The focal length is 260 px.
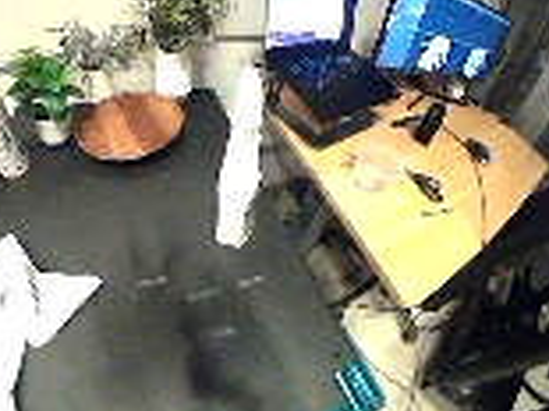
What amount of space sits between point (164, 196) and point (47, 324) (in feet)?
1.01

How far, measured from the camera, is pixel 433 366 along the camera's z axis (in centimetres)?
105.4

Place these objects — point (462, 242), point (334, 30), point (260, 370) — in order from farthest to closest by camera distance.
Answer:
point (334, 30), point (462, 242), point (260, 370)

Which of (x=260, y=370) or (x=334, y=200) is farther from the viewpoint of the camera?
(x=334, y=200)

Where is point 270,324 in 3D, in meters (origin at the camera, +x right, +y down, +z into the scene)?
(-0.004, 0.183, 0.400)

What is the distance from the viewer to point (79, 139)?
0.49 metres

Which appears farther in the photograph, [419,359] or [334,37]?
[419,359]

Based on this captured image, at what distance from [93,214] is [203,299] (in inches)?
10.36

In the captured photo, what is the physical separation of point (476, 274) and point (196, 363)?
2.473ft

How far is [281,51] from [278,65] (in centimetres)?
6.2

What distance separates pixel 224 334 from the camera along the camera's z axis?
0.38m

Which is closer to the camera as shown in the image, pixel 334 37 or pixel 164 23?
pixel 164 23

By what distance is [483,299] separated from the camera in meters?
1.09

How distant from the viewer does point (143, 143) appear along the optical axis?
52.7cm

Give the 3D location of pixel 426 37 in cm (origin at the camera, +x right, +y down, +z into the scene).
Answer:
(59.4, -60.8, 79.6)

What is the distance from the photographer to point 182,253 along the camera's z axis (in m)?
0.44

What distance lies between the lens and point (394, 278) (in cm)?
49.1

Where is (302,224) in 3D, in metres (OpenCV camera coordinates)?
(0.096, 0.067, 0.907)

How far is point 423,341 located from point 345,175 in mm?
1058

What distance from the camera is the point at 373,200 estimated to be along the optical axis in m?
0.61

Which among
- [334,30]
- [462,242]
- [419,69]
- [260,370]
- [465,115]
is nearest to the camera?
[260,370]

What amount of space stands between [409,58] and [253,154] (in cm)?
90.0

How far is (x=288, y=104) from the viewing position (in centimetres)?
79.6
